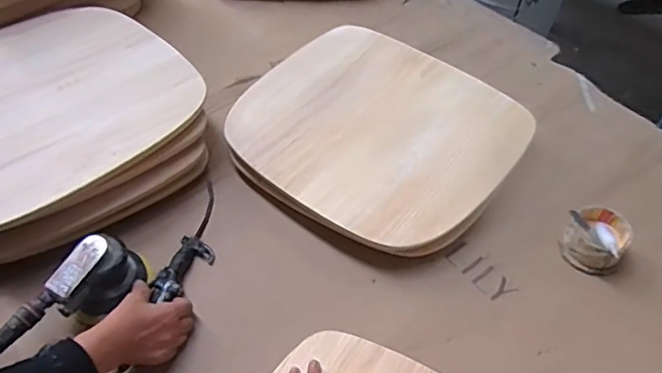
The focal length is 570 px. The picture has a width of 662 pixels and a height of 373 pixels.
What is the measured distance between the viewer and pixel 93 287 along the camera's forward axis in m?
0.728

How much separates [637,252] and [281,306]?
0.539 m

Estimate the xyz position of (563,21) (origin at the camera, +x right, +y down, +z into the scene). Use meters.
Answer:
(1.032, -0.733, 2.531)

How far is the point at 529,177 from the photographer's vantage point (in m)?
0.948

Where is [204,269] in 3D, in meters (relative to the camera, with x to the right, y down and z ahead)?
(-0.181, 0.119, 0.815)

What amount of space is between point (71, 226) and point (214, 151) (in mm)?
241

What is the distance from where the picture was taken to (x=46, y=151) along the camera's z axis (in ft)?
2.723

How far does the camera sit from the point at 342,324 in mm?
774

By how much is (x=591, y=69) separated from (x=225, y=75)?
75.40 inches

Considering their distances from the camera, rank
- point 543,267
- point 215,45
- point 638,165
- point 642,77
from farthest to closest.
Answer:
point 642,77 → point 215,45 → point 638,165 → point 543,267

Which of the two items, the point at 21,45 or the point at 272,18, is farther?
the point at 272,18

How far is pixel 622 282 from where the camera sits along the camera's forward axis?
826mm

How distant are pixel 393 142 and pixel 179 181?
1.121 feet

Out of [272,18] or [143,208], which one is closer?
[143,208]

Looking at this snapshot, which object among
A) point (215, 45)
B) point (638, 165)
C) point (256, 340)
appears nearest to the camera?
point (256, 340)

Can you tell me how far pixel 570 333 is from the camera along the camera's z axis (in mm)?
768

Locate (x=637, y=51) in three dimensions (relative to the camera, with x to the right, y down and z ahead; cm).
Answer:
(124.5, -55.0, 232.2)

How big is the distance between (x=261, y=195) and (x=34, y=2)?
24.86 inches

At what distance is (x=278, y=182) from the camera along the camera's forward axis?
0.848 m

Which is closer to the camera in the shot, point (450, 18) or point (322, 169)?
point (322, 169)

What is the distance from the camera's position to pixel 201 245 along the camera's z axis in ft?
2.722

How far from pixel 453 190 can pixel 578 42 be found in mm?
1956

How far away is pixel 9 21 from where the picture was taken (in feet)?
3.588
